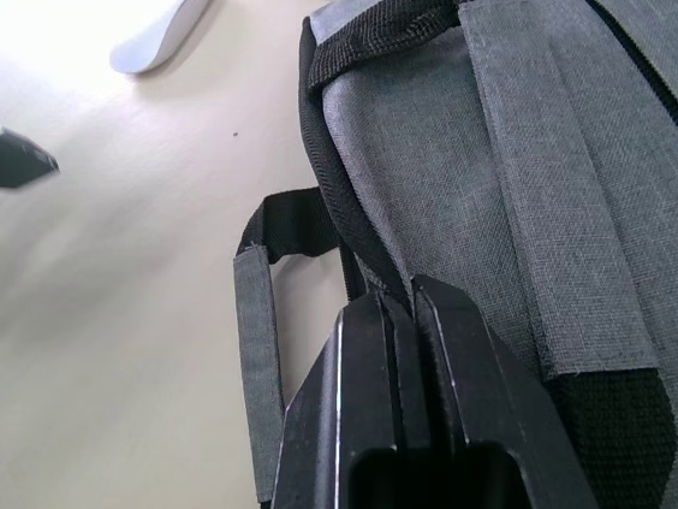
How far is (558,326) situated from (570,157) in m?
0.040

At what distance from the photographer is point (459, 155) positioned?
11.8cm

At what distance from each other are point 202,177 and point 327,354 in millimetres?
169

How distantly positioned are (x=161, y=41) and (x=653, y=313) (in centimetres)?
29.0

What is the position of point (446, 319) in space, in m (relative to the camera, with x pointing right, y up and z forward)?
(0.017, -0.010, 0.074)

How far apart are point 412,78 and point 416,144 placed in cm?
2.2

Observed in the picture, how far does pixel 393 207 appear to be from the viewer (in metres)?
0.114

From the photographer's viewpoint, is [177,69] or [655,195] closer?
[655,195]

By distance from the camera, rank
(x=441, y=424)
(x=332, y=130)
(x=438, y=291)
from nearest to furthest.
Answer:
(x=441, y=424) < (x=438, y=291) < (x=332, y=130)

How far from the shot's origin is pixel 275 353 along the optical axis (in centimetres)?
15.0

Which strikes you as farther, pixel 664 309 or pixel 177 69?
pixel 177 69

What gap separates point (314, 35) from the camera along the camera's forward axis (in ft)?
0.484

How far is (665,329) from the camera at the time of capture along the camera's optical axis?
0.089 meters

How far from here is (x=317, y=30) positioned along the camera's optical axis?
0.478ft

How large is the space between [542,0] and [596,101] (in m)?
0.040

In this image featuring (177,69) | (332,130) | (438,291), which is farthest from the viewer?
(177,69)

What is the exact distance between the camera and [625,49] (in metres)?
0.120

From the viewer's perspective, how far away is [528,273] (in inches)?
3.61

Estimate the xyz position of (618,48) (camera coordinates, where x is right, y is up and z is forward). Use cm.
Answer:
(7.3, 5.4, 12.1)

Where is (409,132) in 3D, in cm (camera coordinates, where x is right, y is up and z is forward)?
(1.8, 3.2, 12.3)

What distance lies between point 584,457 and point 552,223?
4.4 cm

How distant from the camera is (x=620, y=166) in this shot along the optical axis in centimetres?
10.5

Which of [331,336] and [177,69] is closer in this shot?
[331,336]
